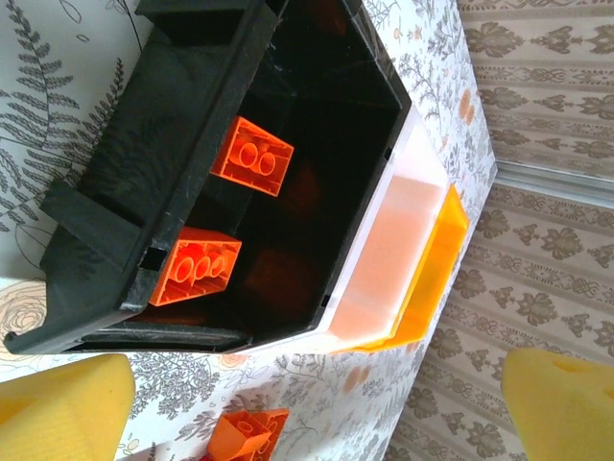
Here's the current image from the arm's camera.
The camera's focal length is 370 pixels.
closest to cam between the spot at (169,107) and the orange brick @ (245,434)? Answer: the spot at (169,107)
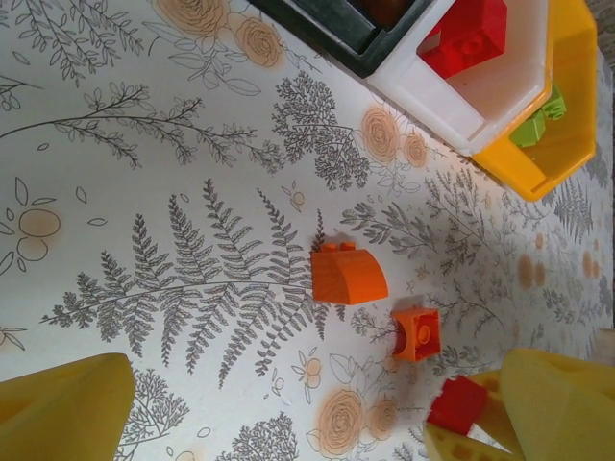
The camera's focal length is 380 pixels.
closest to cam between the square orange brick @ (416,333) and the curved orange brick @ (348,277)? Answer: the curved orange brick
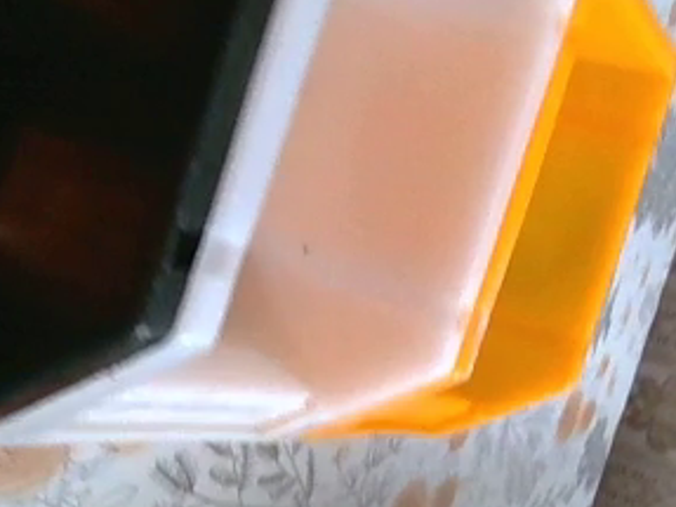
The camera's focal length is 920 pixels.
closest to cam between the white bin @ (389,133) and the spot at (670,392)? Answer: the white bin @ (389,133)
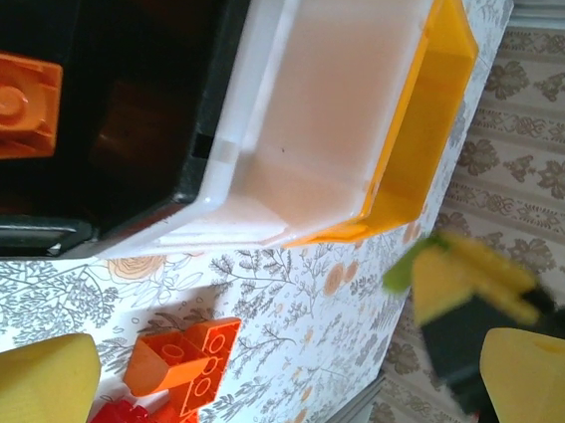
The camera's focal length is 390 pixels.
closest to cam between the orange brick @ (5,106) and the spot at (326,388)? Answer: the orange brick @ (5,106)
